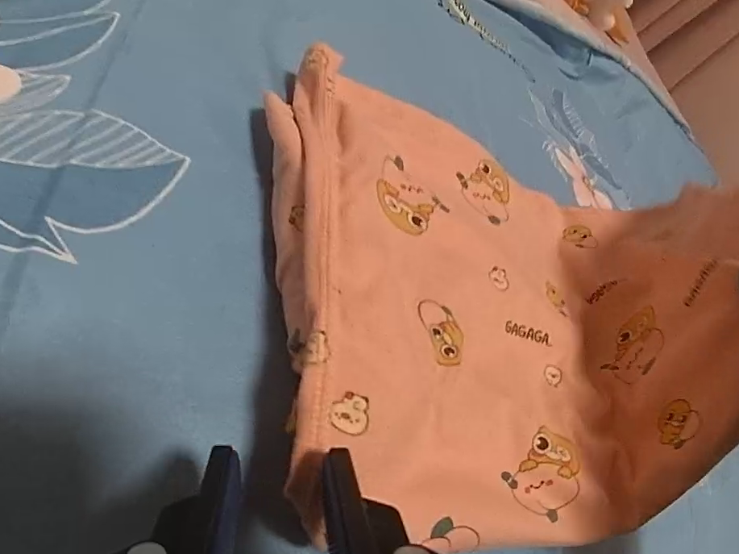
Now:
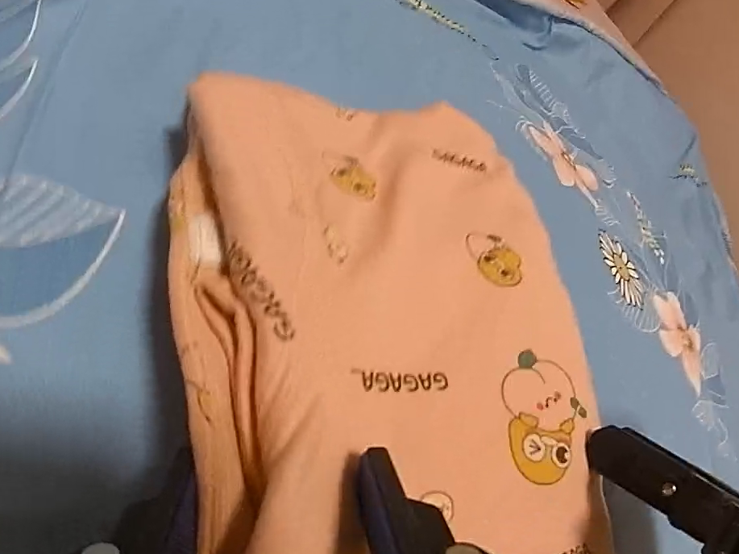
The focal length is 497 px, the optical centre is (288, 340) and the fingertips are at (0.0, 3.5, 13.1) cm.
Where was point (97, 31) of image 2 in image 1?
out of view
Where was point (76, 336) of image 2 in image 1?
[138, 253]
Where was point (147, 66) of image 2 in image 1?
[220, 37]
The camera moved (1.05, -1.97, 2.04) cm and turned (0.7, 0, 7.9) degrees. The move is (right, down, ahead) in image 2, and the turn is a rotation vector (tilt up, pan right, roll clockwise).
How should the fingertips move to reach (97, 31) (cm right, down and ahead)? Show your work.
Same point in image 1: out of view, so can't triangulate
Estimated depth ≈ 20.7 cm
Right of the camera ≈ -9.9 cm
Down from the camera ≈ -16.0 cm
From the fingertips = (right, down, depth) - fingertips = (-9.9, -16.0, 20.7) - (0.0, 3.5, 13.1) = (-9.9, -19.5, 7.6) cm
Would the fingertips close on that exact spot? no
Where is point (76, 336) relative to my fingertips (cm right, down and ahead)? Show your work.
Same point in image 1: (138, 253)
Lens distortion: too large to triangulate
Estimated depth ≈ 14.4 cm
Right of the camera ≈ -6.6 cm
Down from the camera ≈ -0.1 cm
From the fingertips = (right, down, depth) - fingertips = (-6.6, -0.1, 14.4) - (0.0, 3.5, 13.1) = (-6.6, -3.6, 1.3) cm
Would the fingertips close on that exact spot? no
